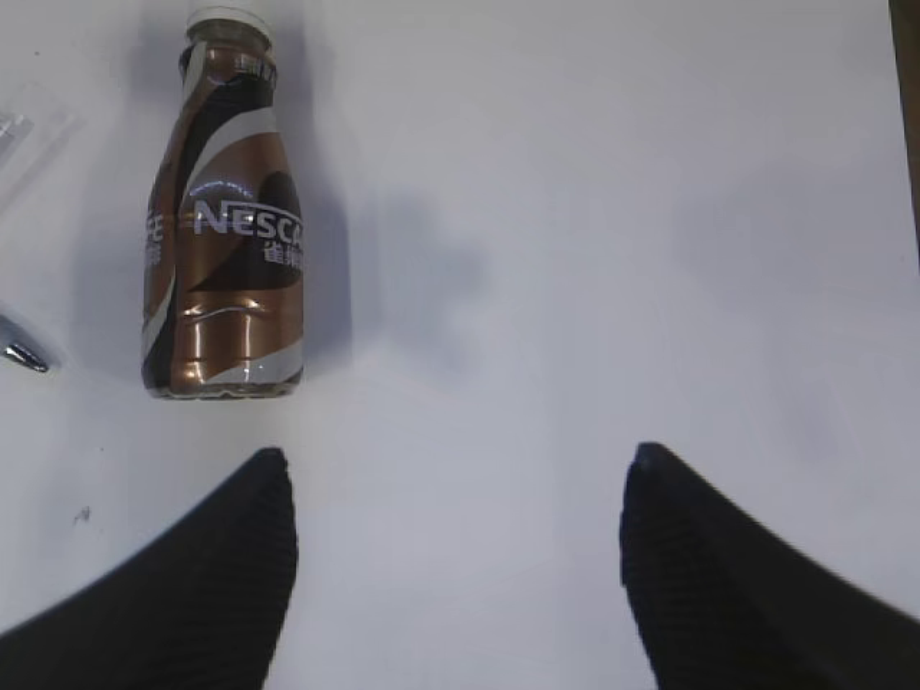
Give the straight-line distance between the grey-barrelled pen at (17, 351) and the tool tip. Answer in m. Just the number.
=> 0.244
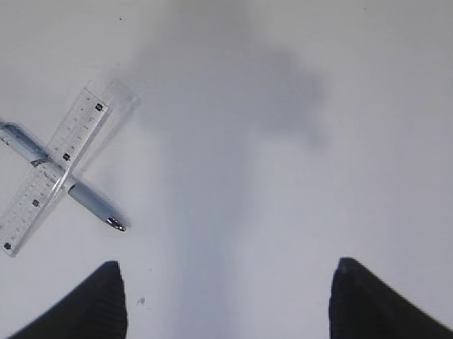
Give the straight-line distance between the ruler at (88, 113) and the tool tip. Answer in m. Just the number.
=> 0.243
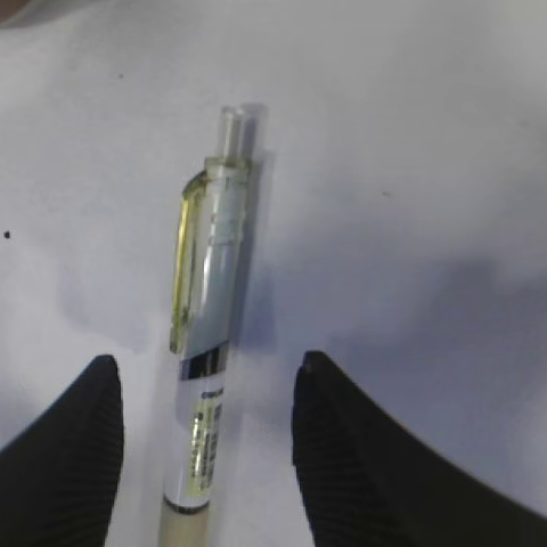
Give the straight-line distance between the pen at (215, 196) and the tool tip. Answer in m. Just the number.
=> 0.039
